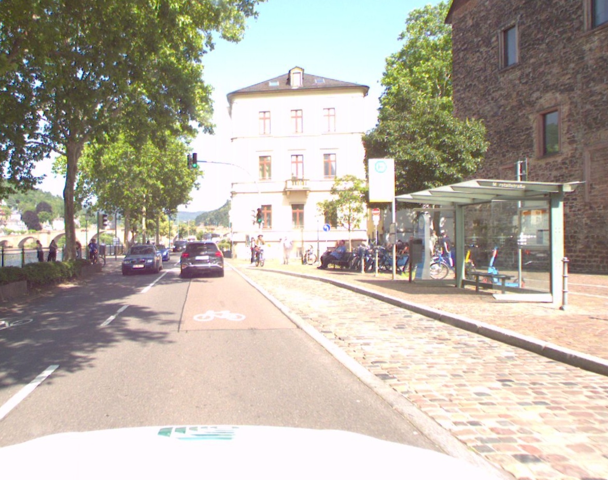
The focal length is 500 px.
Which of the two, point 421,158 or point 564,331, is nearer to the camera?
point 564,331

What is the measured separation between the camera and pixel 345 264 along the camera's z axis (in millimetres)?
22081

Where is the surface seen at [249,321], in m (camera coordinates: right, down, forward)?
(-1.08, 1.48, 9.24)

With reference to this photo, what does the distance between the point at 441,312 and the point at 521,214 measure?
3987 millimetres

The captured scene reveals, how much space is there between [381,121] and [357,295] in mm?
7621

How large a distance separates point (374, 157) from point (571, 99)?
10.1m

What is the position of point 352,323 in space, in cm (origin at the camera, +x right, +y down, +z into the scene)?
(69, 139, 885)

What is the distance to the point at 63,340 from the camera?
7.37m

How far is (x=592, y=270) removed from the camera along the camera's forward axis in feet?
75.7

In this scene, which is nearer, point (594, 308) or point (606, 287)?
point (594, 308)

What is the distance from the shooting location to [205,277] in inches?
780

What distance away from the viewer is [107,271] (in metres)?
26.0

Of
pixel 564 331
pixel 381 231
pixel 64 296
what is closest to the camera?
pixel 564 331

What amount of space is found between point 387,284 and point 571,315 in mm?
6174

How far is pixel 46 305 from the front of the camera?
39.9 feet

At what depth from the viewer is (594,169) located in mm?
22984

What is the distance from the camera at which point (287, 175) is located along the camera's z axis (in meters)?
43.1

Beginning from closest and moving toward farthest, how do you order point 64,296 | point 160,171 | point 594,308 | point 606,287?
point 594,308 → point 64,296 → point 606,287 → point 160,171

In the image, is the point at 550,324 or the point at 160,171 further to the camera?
the point at 160,171

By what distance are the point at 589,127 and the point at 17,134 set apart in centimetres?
2309

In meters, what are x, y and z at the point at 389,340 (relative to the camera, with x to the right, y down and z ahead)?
(1.09, 1.39, 7.51)

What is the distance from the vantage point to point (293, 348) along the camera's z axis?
7038 mm

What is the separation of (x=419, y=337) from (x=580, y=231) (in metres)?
18.4
